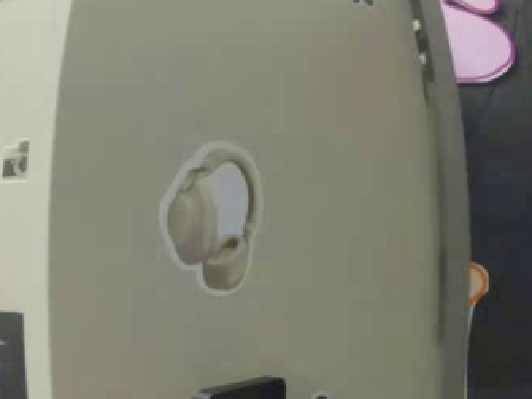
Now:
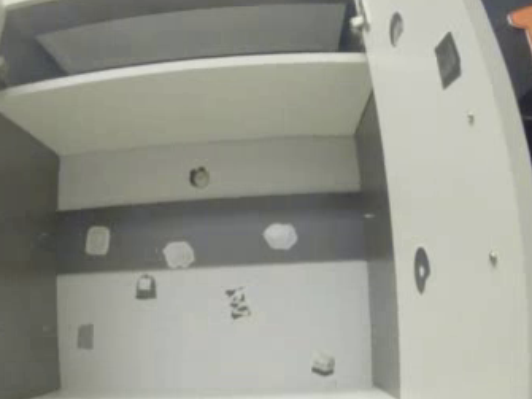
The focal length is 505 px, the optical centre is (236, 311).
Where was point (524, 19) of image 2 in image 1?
out of view
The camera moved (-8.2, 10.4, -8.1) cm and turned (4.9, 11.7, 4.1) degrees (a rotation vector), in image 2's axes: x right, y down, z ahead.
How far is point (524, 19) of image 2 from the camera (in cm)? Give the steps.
Match in image 1: out of view, so can't triangulate
Depth by eye: about 52.5 cm
